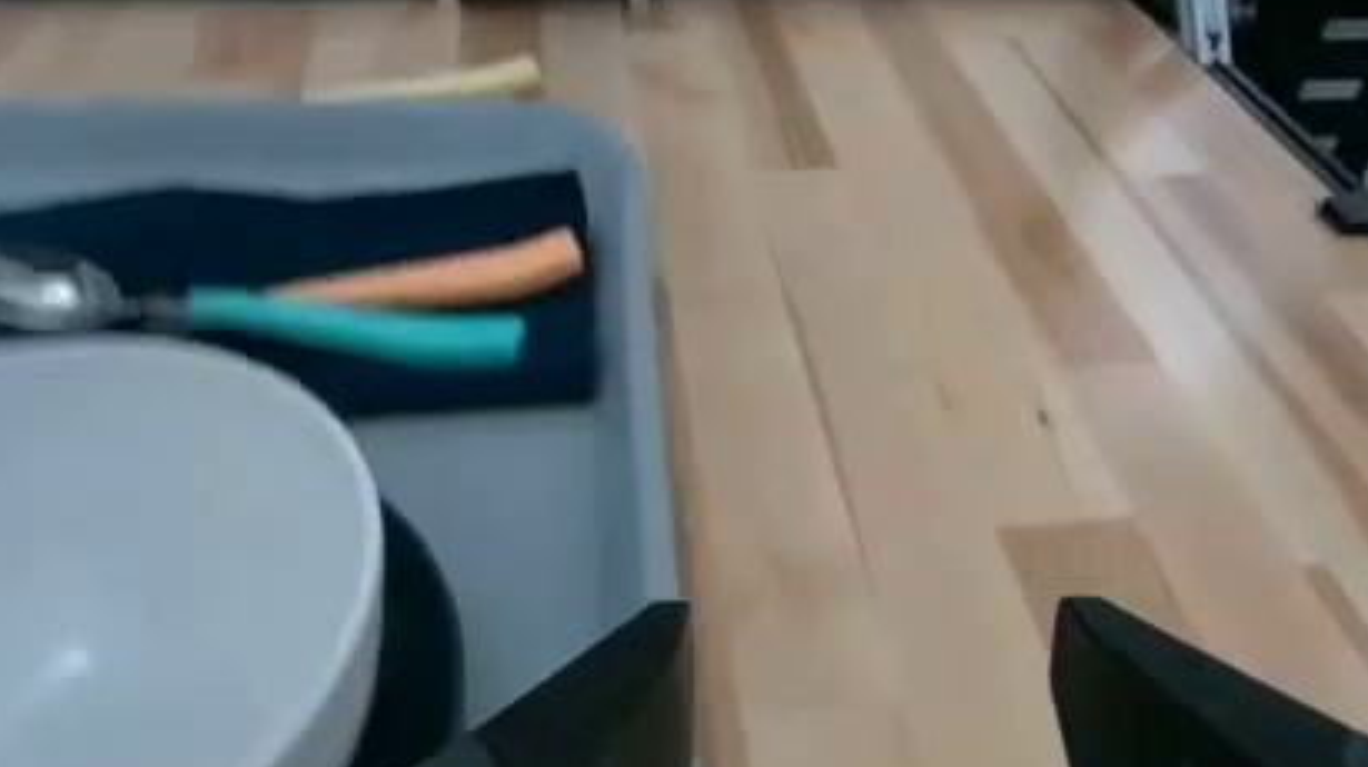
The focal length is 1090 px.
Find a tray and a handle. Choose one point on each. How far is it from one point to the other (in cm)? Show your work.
Tray: at (532, 485), depth ~ 33.4 cm
Handle: at (452, 345), depth ~ 35.6 cm
Difference in the image plane ~ 5.6 cm
Depth difference = 35.6 - 33.4 = 2.2 cm
Straight-line distance = sqrt(difference in the image plane**2 + depth difference**2) = sqrt(5.6**2 + 2.2**2) = 6.0 cm
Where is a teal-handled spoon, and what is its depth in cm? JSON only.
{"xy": [21, 288], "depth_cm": 35.7}
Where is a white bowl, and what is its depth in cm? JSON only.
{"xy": [51, 528], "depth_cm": 24.9}
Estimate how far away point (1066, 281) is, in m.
0.44
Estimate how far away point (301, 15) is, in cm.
58.3
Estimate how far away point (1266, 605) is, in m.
0.32
